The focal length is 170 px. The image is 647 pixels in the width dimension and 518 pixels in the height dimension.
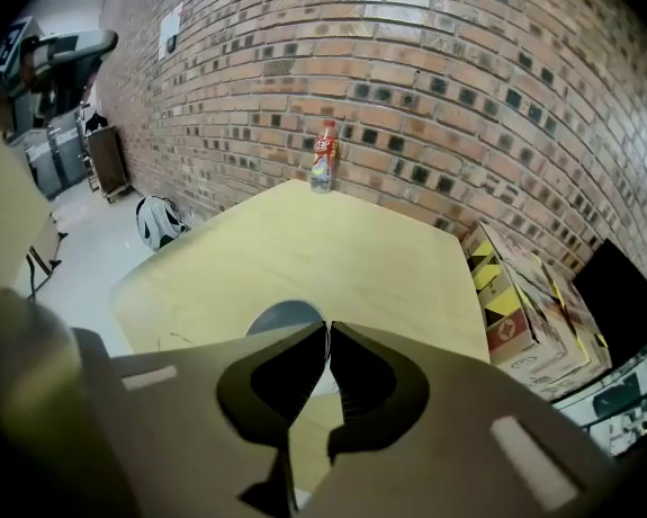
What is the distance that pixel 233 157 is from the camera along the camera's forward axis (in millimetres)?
606

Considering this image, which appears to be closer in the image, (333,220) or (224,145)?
(333,220)

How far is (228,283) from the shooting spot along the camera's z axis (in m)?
0.23

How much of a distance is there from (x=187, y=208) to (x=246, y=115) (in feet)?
3.12

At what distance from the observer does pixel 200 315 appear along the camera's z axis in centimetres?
19.2

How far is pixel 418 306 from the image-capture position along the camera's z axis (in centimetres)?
24.8

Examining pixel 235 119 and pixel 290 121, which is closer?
pixel 290 121

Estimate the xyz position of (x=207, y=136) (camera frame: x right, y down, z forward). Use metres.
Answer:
(-0.553, -0.554, 0.588)

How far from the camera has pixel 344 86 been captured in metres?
0.31

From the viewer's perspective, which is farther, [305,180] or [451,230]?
[305,180]

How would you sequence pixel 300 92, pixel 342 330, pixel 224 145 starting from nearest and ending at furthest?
1. pixel 342 330
2. pixel 300 92
3. pixel 224 145

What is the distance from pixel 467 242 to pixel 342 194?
0.41 m

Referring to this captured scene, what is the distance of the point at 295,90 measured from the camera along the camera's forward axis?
363 millimetres

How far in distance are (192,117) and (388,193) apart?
0.98m

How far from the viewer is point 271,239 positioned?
0.32 metres

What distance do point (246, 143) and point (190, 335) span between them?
667 mm

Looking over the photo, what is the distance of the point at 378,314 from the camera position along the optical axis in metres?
0.23

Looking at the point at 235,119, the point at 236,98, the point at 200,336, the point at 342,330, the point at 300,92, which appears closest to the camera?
the point at 342,330

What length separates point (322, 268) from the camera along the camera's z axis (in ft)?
0.92

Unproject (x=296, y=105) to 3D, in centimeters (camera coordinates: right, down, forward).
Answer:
(-8.8, -46.1, 39.3)

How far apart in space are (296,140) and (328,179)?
0.18 m

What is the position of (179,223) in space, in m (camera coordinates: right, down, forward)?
(-1.178, -0.262, 1.134)

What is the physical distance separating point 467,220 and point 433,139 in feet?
0.84
